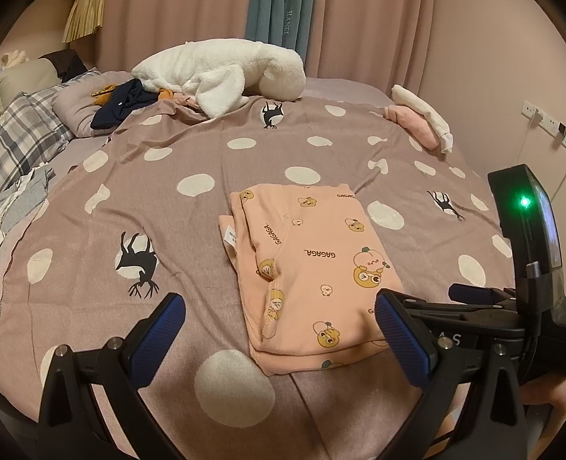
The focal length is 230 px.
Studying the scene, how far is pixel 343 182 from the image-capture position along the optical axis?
38.4cm

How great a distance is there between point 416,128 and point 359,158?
321 mm

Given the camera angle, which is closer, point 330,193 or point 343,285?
point 343,285

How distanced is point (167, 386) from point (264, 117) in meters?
0.601

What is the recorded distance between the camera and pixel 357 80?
1.139 metres

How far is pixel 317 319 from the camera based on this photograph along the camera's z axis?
0.172m

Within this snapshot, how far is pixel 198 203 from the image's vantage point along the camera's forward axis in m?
0.296

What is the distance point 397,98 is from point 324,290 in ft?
2.370

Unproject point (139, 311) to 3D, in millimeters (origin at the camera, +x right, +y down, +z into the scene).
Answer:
(-134, 76, 170)

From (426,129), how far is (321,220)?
1.963ft

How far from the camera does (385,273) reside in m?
0.217

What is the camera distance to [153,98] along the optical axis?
19.62 inches

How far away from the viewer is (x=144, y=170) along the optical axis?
1.163 feet

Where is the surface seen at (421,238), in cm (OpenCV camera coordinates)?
(21.0, 1.2, 29.6)

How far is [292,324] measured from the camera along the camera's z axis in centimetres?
16.1

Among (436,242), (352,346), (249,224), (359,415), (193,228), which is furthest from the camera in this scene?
(436,242)

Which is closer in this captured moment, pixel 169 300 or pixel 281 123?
pixel 169 300

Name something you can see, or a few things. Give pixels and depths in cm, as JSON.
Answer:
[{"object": "spotted cover", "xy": [164, 225], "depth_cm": 25.4}]
